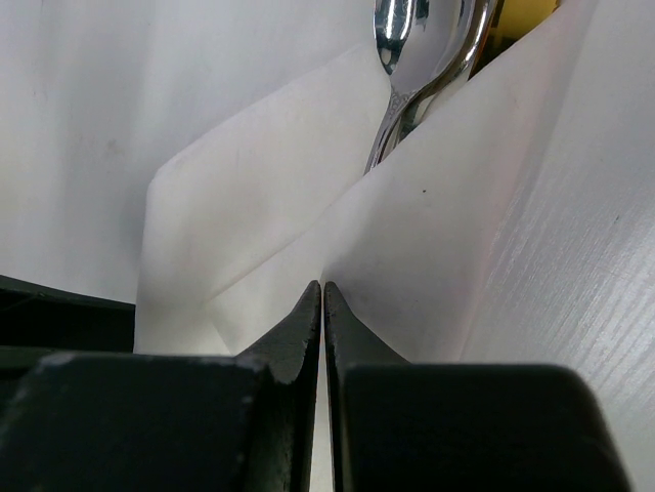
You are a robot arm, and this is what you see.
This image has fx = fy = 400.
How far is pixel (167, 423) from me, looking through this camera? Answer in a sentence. Pixel (167, 423) sits about 0.032 meters away.
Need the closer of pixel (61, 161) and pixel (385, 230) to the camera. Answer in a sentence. Pixel (385, 230) is closest.
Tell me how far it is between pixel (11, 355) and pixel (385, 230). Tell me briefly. 0.117 meters
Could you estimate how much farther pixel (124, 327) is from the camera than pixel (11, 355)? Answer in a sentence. It's 0.053 meters deeper.
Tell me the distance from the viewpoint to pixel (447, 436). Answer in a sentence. It's roughly 0.031 meters from the lens.
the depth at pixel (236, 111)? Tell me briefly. Looks like 0.161 meters.
